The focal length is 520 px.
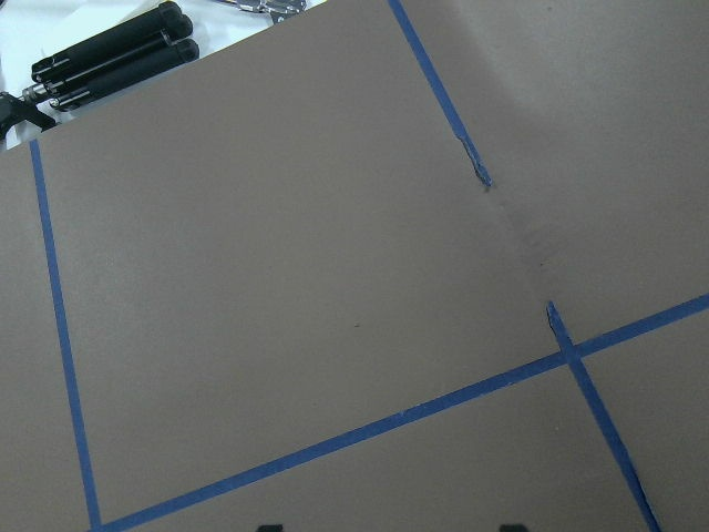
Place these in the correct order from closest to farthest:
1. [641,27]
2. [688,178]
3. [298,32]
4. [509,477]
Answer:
[509,477] < [688,178] < [641,27] < [298,32]

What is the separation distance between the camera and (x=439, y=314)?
413 millimetres

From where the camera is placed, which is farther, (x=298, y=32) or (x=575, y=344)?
(x=298, y=32)

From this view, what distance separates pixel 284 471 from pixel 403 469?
0.095 meters

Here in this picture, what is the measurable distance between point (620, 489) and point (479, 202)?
236mm

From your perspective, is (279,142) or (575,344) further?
(279,142)

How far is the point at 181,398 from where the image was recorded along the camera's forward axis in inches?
17.28

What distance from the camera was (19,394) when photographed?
1.550ft

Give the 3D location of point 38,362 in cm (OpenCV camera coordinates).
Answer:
(-29.4, 8.7, 47.6)

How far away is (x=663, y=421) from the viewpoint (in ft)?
1.186

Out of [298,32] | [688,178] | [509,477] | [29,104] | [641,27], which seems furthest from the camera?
[29,104]

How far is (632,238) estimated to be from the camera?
1.306 ft

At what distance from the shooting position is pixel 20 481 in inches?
17.70

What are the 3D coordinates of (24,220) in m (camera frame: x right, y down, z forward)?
(-0.336, -0.050, 0.523)

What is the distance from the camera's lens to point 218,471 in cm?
41.6

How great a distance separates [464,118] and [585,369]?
0.761 ft

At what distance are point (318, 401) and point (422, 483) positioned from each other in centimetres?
10.1

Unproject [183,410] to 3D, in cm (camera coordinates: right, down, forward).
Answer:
(-14.5, 12.0, 43.6)

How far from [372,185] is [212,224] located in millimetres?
153

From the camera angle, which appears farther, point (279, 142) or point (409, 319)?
point (279, 142)

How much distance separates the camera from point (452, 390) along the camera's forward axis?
396 millimetres

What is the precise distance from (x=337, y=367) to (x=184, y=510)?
16.8 centimetres

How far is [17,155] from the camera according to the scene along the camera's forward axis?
0.548 m
